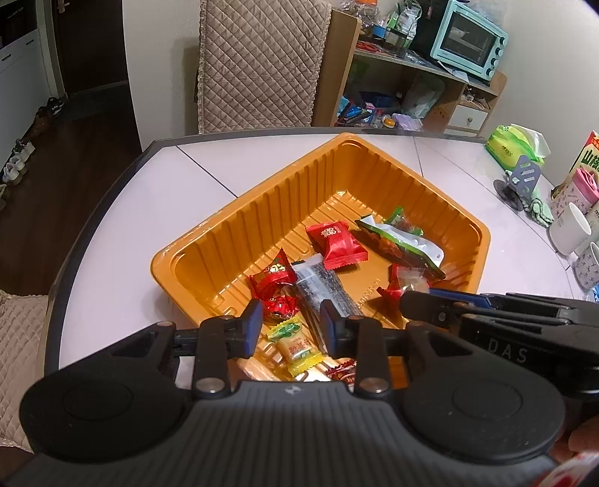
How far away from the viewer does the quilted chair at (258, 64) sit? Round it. 82 cm
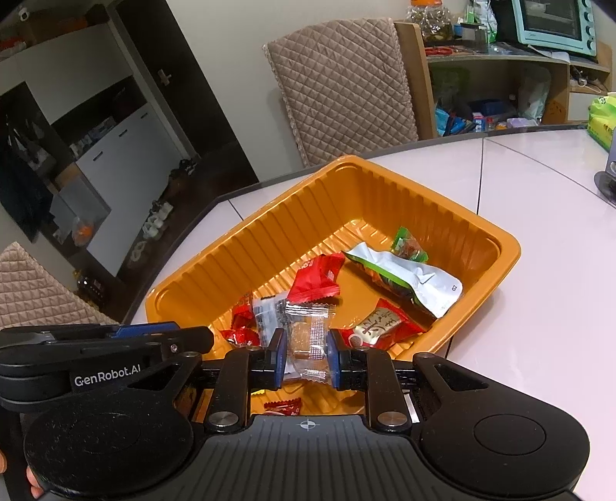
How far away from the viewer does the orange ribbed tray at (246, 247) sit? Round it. 29 cm
